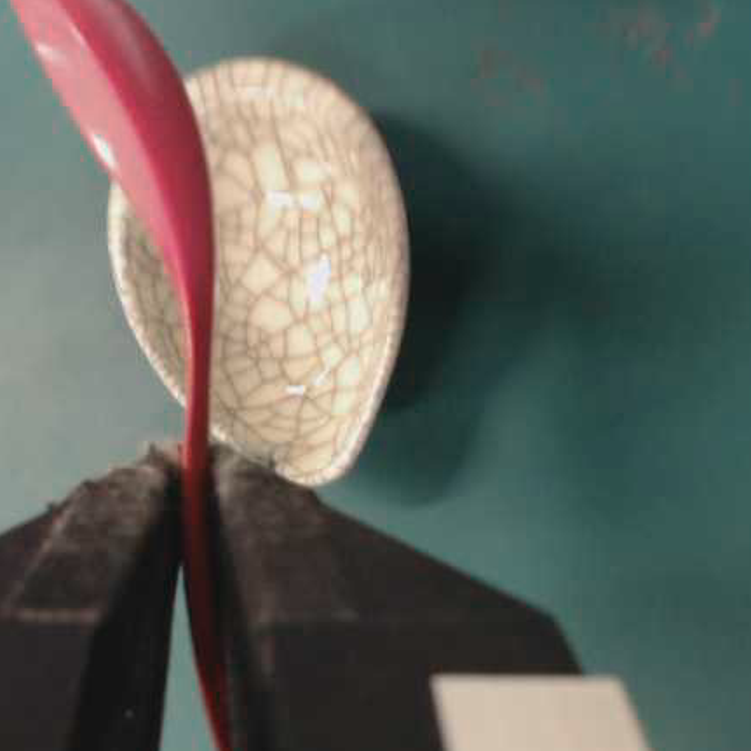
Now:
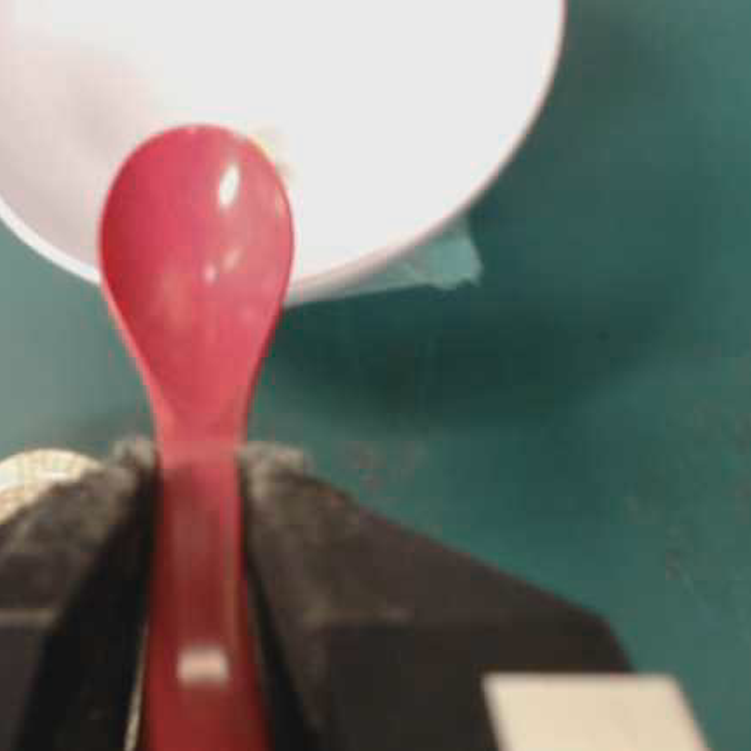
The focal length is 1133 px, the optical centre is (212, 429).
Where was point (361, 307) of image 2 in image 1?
out of view
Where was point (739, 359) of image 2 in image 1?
out of view
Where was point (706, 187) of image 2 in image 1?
out of view
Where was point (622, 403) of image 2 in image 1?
out of view
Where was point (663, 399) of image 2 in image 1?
out of view
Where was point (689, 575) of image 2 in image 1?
out of view
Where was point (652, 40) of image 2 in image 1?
out of view
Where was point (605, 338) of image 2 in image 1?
out of view
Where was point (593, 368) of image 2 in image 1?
out of view
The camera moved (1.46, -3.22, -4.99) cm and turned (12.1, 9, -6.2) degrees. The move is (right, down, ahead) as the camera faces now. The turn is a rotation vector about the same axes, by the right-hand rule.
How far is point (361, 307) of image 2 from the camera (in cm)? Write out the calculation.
Same point in image 1: out of view, so can't triangulate
Depth by eye ≈ 32.3 cm
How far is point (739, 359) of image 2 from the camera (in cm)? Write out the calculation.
Same point in image 1: out of view, so can't triangulate
Depth by eye ≈ 29.1 cm
